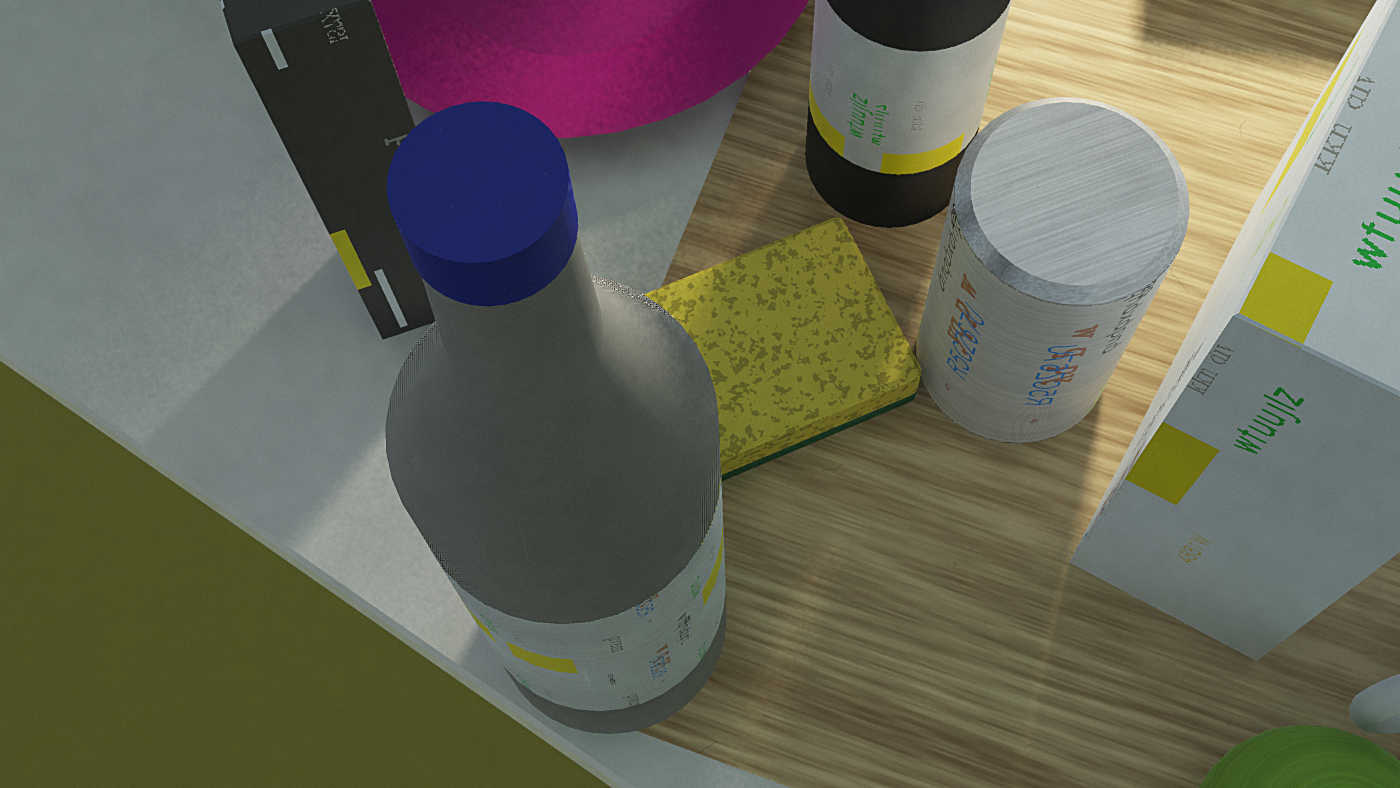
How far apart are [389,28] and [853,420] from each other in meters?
0.23

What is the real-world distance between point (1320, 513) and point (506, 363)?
0.760 ft

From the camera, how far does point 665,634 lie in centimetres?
44.8

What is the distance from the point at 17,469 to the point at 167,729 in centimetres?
29.0

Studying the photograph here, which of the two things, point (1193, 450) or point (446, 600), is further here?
point (446, 600)

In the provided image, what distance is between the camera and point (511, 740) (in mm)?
1451

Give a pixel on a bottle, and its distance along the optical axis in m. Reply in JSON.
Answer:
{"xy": [553, 433], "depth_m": 0.338}

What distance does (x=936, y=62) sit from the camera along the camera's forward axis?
0.51 metres

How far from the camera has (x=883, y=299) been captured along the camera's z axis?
1.879ft

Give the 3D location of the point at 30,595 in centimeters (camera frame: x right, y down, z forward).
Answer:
(-59.6, 18.0, 150.8)

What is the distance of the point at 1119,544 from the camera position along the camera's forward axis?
20.62 inches

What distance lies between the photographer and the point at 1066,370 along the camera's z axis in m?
0.51

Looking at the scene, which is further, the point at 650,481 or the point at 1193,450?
the point at 1193,450

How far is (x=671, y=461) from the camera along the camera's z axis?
1.199 feet

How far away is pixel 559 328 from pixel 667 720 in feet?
0.87

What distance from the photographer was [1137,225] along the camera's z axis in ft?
1.54

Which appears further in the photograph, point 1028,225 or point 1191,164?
point 1191,164

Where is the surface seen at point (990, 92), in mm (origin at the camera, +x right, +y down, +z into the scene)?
(108, -112, 627)

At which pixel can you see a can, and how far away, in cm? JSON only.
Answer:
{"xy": [1047, 265], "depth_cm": 46.7}
